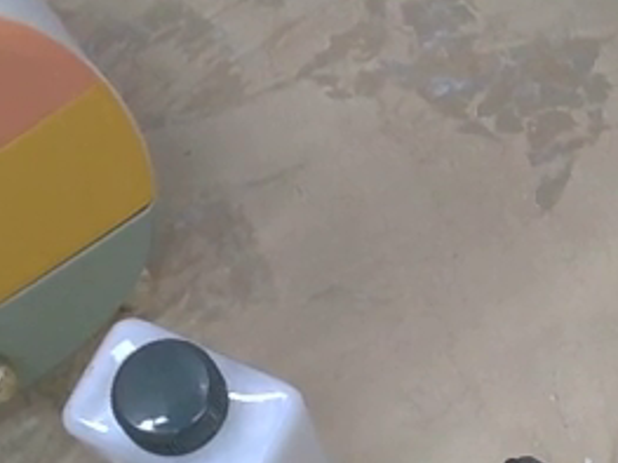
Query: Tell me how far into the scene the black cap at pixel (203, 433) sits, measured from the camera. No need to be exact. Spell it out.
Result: eleven inches
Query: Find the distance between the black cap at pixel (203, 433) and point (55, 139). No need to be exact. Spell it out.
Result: five inches
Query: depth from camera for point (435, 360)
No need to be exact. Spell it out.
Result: eighteen inches
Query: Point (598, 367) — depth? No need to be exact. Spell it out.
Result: eighteen inches
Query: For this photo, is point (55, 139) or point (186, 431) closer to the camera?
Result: point (186, 431)
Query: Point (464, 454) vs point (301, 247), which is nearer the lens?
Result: point (464, 454)
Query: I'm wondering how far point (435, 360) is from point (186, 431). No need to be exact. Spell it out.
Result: eight inches
